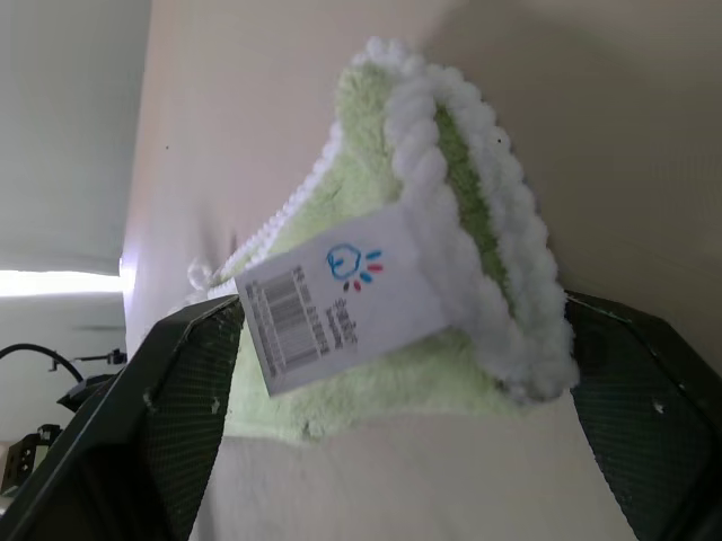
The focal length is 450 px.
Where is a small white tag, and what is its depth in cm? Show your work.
Position in the image: (344, 299)
Opposite edges: (310, 240), (361, 362)
Size in pixels = sqrt((361 - 310)^2 + (362 - 240)^2) = 132 px
Actual size: about 2.7 cm
Depth = focal length * actual size / size in pixels = 450 * 2.7 / 132 = 9.2 cm
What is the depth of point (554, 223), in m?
0.09
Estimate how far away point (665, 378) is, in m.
0.06
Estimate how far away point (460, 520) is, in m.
0.12
